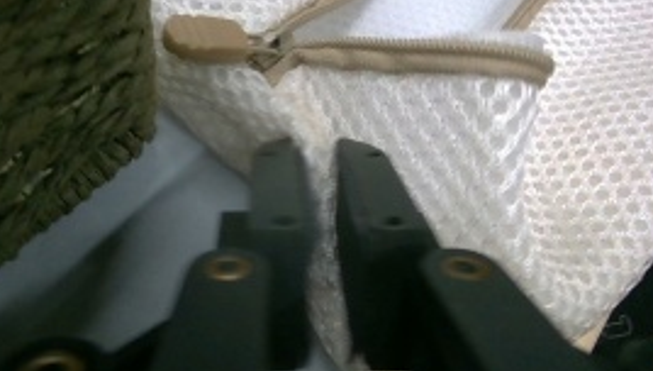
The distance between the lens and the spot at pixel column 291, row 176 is 8.6 cm.
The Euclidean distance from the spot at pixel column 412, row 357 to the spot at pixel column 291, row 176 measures 3.2 cm.
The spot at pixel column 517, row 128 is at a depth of 9.9 cm.
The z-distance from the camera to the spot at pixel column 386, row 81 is 10.0 cm.
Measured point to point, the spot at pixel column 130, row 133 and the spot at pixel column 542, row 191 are 8.4 cm apart.
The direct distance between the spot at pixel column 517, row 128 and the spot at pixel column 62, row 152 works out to 8.0 cm.
